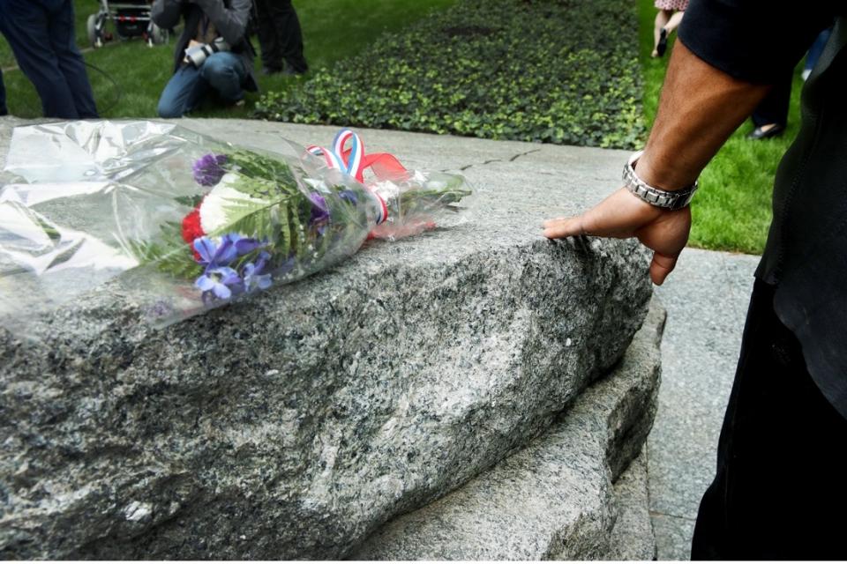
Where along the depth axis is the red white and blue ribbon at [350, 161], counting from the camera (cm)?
~125.0 cm

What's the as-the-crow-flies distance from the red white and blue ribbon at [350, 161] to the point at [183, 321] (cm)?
~32.9 cm

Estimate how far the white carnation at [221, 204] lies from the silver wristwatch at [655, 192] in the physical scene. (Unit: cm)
~41.2 cm

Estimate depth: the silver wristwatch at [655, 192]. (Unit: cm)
~108.4 cm

